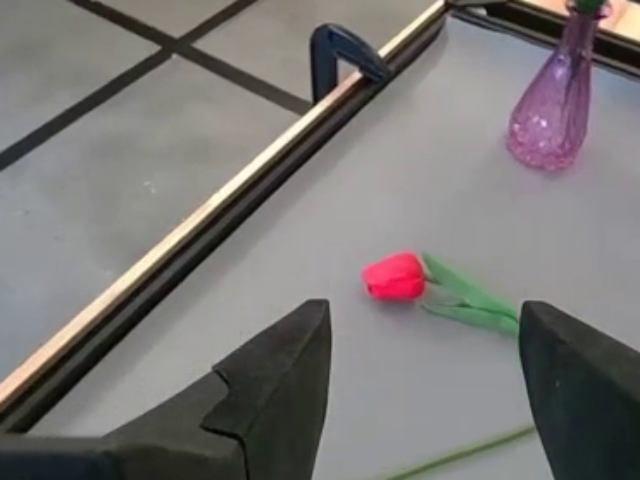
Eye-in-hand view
Question: How far is the spot at pixel (223,88) from me, looking through this camera?
Answer: 6.8 ft

Question: Which one is more in the foreground, the spot at pixel (394,451) or the spot at pixel (375,76)?
Answer: the spot at pixel (394,451)

Question: Give me the range from the camera to the spot at pixel (299,44).
Answer: 7.4 ft

Question: Distance from the spot at pixel (299,44) to the spot at pixel (223,88)?
Answer: 1.3 ft

Question: Please report the distance between the lens and the spot at pixel (73,92).
Answer: 6.9 ft

